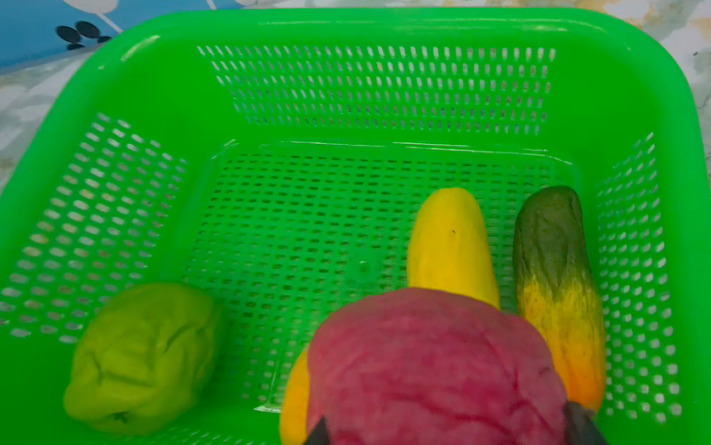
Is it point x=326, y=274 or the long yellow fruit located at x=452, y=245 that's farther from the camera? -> point x=326, y=274
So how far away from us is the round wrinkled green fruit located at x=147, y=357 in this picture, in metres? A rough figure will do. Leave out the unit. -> 0.24
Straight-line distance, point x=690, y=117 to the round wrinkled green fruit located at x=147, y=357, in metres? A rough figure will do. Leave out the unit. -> 0.29
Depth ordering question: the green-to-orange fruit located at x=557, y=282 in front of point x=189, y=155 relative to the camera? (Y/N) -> Y
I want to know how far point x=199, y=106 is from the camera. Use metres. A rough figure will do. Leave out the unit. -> 0.34
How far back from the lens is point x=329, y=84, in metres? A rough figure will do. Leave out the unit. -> 0.29
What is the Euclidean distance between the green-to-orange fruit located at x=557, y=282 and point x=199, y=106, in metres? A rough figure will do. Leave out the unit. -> 0.28
